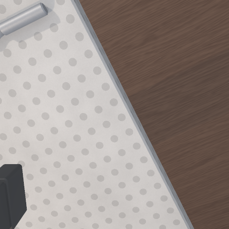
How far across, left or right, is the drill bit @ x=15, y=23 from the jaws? 0.092 m left
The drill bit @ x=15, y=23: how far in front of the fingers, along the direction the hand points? About 0.104 m
